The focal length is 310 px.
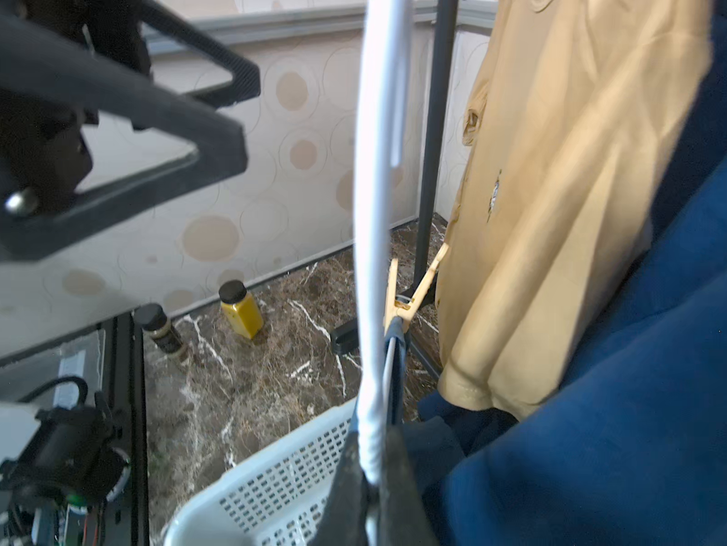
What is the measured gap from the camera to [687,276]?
11.3cm

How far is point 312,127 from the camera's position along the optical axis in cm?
60.6

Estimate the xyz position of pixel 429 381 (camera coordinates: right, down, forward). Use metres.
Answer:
(0.112, 0.169, 0.509)

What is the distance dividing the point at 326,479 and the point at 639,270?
414 millimetres

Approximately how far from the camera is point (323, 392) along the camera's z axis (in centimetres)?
50.7

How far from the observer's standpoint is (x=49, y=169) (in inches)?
3.76

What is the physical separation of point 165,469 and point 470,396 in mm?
465

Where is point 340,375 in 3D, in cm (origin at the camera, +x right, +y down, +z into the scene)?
(-3.9, 16.3, 52.7)

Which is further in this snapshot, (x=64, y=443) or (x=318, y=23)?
(x=318, y=23)

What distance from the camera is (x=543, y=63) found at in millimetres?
181

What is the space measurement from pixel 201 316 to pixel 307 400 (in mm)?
290

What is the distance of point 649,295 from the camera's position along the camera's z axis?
0.128 m

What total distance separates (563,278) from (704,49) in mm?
83

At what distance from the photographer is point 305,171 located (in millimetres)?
652

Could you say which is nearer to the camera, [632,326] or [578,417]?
[578,417]

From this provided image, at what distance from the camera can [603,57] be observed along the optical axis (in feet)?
0.426

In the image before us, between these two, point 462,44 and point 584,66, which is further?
point 462,44

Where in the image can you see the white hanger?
(372, 213)
